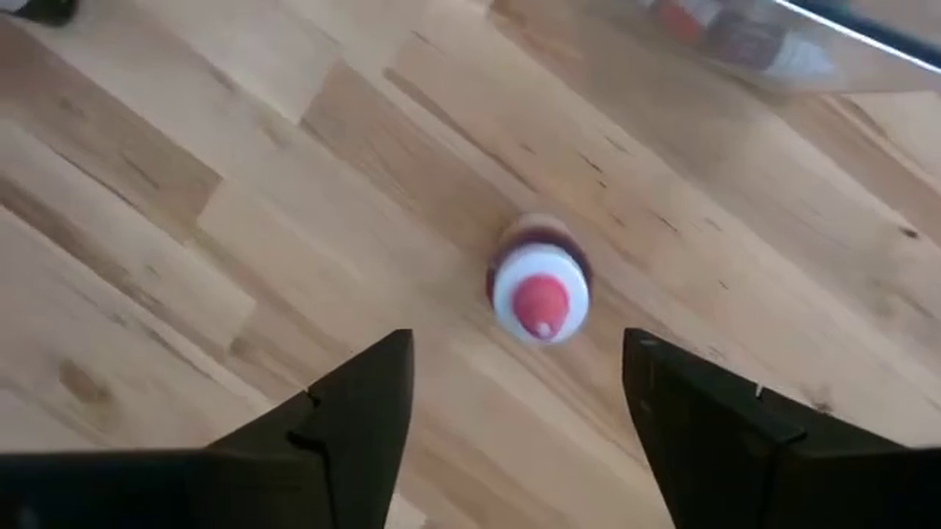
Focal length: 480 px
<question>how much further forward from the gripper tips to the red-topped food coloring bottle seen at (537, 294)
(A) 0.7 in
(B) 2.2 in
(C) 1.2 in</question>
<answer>(A) 0.7 in</answer>
